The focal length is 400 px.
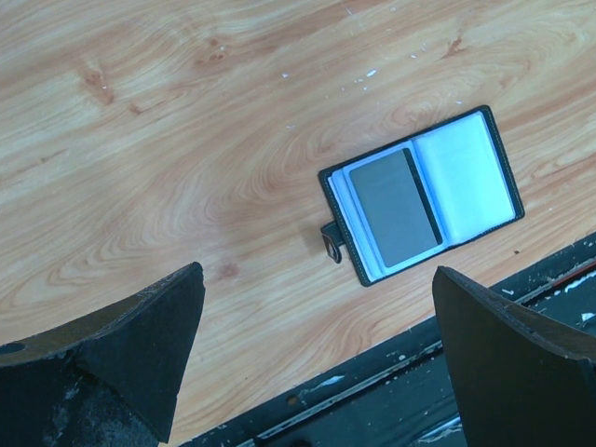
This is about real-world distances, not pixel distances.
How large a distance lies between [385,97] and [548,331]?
0.898 feet

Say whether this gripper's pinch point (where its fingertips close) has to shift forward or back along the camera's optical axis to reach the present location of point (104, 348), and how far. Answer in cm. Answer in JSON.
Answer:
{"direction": "back", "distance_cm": 6.7}

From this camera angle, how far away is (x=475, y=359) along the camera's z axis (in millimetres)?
107

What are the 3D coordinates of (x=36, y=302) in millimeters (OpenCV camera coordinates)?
(-200, 60, 318)

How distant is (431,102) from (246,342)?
0.251 m

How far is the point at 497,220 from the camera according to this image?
33.3 cm

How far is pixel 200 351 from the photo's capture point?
0.332 meters

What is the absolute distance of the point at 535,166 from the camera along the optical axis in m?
0.343

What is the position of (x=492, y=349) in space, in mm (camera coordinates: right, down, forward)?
(49, 32, 97)

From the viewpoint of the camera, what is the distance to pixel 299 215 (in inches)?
12.95

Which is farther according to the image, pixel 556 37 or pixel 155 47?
pixel 556 37

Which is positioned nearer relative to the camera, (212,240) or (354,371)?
(212,240)

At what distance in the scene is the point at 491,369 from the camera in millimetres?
97

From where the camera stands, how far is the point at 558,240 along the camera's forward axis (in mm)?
352

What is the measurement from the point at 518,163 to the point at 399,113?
0.116m

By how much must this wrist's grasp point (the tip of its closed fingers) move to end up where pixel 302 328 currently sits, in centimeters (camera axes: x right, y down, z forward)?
(-0.4, 6.9, 18.9)

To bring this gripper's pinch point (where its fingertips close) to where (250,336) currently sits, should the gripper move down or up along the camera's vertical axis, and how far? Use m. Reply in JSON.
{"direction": "down", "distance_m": 0.075}

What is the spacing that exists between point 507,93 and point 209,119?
0.823 ft

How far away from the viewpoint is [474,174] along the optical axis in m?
0.328

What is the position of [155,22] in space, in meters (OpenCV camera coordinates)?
(-0.106, -0.150, 0.307)

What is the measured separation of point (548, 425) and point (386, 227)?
257 millimetres

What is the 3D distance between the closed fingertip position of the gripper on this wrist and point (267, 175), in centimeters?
18.7

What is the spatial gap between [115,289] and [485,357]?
293 mm

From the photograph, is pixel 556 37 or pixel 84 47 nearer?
pixel 84 47

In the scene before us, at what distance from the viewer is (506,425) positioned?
0.294 ft
